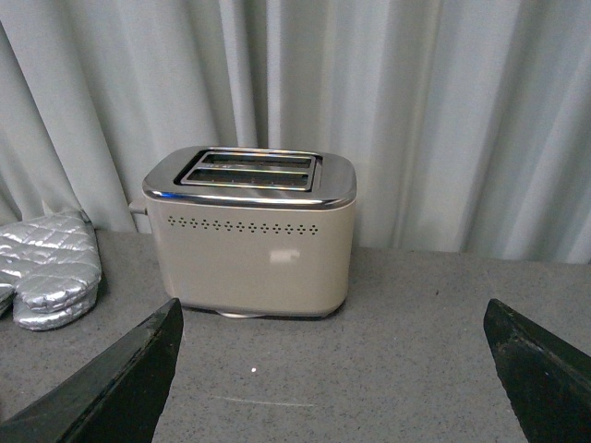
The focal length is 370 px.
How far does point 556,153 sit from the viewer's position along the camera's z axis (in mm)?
518

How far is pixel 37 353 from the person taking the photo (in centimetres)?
43.7

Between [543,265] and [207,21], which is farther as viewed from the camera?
[543,265]

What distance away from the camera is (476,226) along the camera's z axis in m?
0.63

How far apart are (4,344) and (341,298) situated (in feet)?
1.38

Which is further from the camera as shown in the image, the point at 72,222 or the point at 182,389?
the point at 72,222

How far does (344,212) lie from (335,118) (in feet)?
0.78

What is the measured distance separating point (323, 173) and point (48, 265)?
41.8cm

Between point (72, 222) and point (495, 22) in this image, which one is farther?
point (72, 222)

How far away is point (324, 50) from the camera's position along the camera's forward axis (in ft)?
1.73

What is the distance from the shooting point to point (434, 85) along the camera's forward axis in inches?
20.89

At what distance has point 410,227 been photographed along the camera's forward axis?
2.148ft

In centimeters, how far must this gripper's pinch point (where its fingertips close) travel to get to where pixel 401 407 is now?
33.7

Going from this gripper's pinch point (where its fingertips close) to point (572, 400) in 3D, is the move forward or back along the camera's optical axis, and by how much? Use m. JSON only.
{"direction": "back", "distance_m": 0.029}

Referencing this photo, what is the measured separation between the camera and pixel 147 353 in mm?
78

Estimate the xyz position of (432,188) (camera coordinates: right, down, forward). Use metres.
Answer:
(0.223, -0.061, 0.599)

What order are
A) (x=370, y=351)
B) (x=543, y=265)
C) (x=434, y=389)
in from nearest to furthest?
(x=434, y=389) < (x=370, y=351) < (x=543, y=265)

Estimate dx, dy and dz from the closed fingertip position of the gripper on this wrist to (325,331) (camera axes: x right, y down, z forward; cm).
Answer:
(2.9, 11.1, 36.5)

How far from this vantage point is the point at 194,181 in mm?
418

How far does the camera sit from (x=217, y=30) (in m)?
0.51

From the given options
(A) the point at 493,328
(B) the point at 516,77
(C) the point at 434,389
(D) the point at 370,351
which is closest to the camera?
(A) the point at 493,328

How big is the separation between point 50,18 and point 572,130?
2.390ft

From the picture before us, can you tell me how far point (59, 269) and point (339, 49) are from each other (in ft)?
1.64

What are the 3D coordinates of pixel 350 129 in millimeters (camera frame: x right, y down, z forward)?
(84, -149, 568)

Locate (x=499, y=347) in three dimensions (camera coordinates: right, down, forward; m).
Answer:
(0.051, 0.031, 0.092)

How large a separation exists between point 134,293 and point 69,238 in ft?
0.54

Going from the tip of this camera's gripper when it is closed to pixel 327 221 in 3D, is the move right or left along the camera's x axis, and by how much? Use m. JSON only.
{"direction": "right", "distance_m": 0.026}
